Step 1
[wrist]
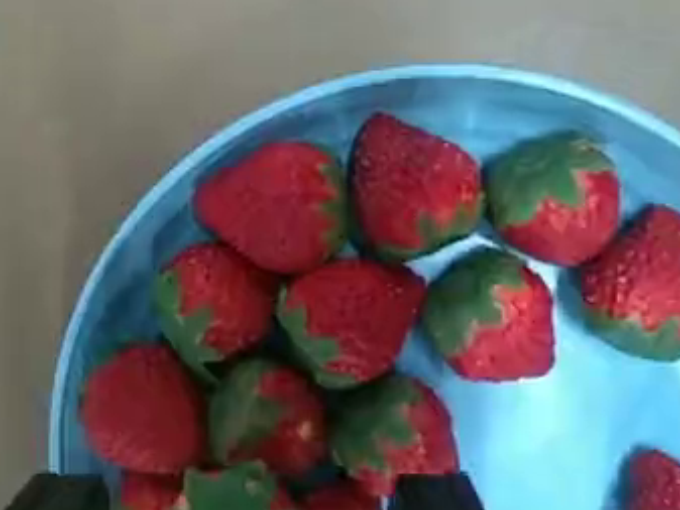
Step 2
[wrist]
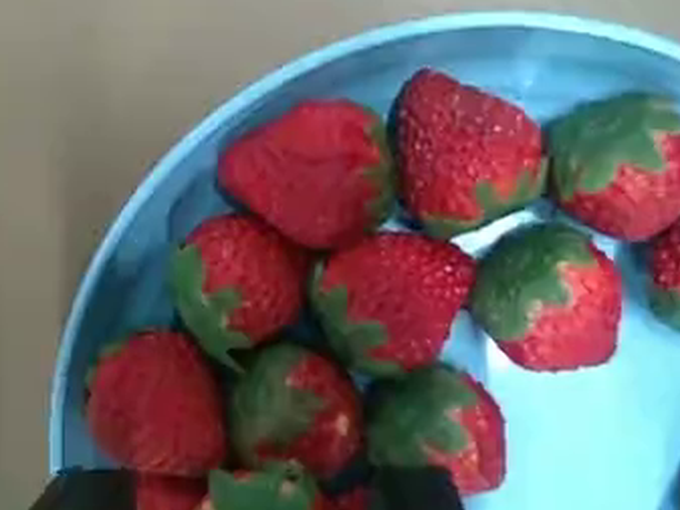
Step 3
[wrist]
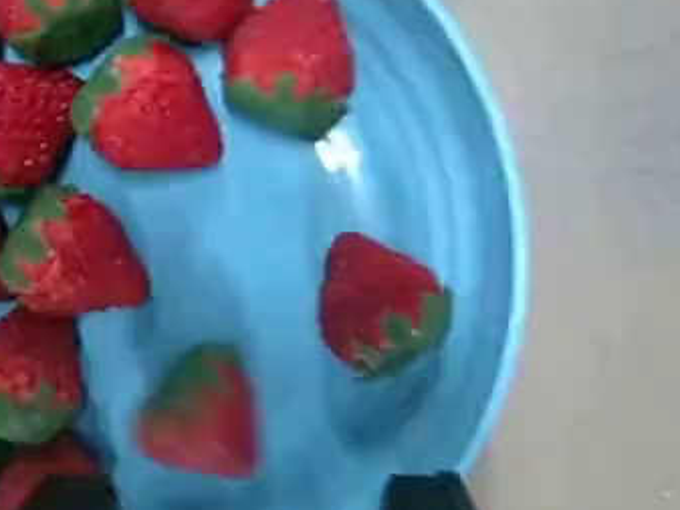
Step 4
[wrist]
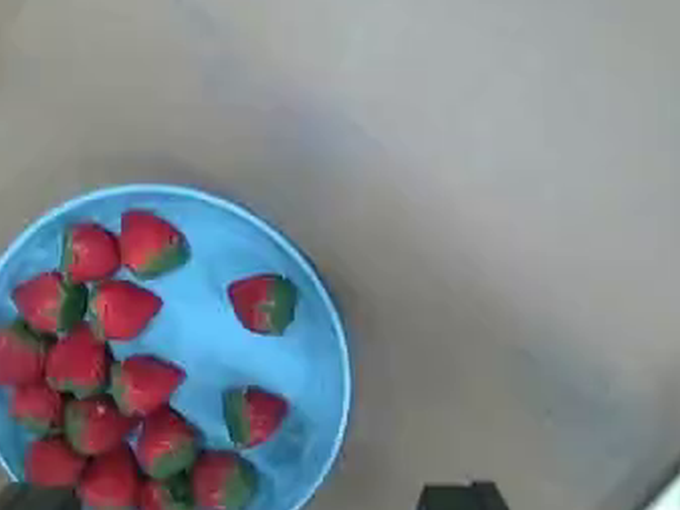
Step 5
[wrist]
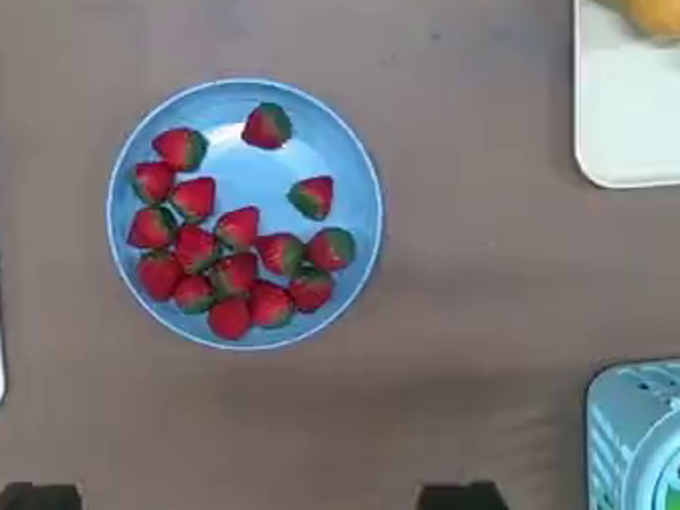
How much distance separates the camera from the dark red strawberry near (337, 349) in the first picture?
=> 7 inches
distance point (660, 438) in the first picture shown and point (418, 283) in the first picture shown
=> 3 inches
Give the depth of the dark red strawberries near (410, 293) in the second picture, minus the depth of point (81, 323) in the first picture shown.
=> -1 inch
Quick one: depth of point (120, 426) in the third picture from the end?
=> 8 inches
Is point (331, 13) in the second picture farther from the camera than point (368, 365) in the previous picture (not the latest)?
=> No
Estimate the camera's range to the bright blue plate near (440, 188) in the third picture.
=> 8 inches
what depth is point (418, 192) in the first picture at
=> 7 inches
